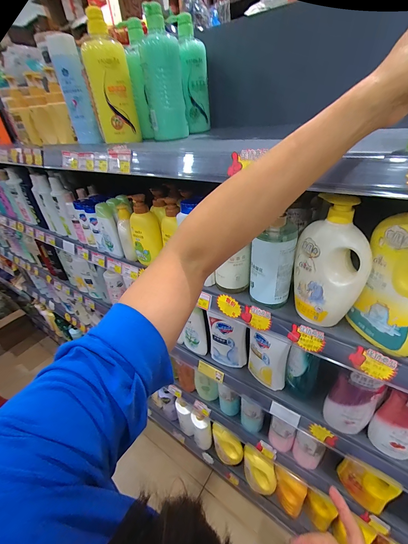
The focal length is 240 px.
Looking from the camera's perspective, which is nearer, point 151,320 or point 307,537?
point 151,320

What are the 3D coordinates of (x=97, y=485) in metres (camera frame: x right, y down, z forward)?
(-0.075, 0.149, 0.170)

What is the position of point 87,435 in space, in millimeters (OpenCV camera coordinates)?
(-79, 112, 166)

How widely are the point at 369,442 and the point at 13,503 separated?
692 mm

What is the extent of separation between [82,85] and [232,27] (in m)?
0.367

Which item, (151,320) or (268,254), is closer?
(151,320)

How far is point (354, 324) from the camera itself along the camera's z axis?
17.32 inches

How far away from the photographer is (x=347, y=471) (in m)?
0.681

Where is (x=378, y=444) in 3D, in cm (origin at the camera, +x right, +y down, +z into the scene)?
(37.5, 37.1, 52.3)

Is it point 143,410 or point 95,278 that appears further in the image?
point 95,278

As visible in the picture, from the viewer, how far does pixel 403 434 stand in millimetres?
474

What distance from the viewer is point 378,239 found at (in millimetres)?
366

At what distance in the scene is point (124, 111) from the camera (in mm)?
525

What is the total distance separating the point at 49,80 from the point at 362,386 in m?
0.981

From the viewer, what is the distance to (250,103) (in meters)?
0.647

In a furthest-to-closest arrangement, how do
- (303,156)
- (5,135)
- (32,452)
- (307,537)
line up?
(5,135), (307,537), (303,156), (32,452)

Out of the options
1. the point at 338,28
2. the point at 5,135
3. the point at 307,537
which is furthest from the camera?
the point at 5,135

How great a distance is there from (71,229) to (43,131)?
1.005ft

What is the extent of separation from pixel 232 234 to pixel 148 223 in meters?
0.427

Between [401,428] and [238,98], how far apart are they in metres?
0.838

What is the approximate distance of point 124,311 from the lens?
0.716 ft

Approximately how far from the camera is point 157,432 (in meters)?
1.239

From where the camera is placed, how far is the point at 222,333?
26.28 inches
